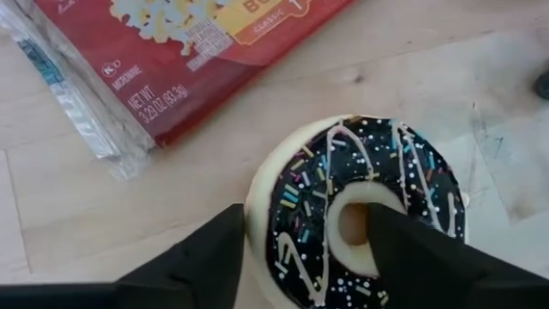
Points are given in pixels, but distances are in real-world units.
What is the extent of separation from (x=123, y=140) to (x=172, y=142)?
0.71 inches

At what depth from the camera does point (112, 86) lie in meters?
0.115

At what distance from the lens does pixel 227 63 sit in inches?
4.84

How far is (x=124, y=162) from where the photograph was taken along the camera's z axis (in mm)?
120

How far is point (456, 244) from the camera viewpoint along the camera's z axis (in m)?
0.072

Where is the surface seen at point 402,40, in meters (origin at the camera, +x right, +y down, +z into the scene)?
(0.064, -0.057, 0.155)

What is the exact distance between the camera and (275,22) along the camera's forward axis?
13.0cm

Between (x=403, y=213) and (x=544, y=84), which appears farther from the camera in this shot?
(x=544, y=84)

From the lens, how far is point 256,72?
0.127m

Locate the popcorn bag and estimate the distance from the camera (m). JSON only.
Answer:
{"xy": [187, 31], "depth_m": 0.122}

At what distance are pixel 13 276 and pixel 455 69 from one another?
0.208 meters

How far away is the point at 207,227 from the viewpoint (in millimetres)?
84

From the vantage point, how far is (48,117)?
118 mm

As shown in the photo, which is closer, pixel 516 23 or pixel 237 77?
pixel 237 77

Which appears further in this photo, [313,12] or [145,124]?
[313,12]

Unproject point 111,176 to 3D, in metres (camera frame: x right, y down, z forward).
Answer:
(-0.062, 0.008, 0.118)

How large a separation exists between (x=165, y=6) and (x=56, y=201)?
0.278ft

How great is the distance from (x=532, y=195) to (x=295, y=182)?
0.429ft
